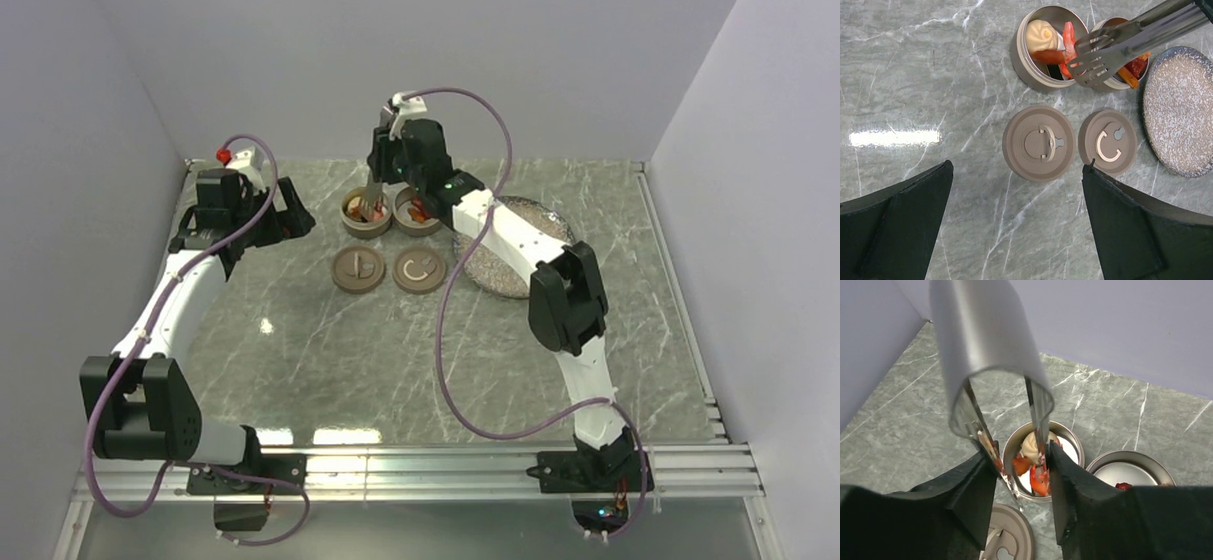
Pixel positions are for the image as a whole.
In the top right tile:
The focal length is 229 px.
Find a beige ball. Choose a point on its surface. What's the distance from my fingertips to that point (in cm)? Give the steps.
Where the fingertips would meet: at (1016, 168), depth ≈ 14.9 cm
Beige ball: at (1041, 34), depth ≈ 31.9 cm
Forward = object depth - fingertip depth = 31.9 - 14.9 = 17.0 cm
Right of the fingertips ≈ 2.8 cm
Down from the fingertips ≈ -16.8 cm
Distance = sqrt(forward^2 + right^2 + down^2) = sqrt(17.0^2 + 2.8^2 + (-16.8)^2) = 24.1 cm
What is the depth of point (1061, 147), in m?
0.353
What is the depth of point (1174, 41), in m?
0.490
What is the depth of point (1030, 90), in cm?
35.7
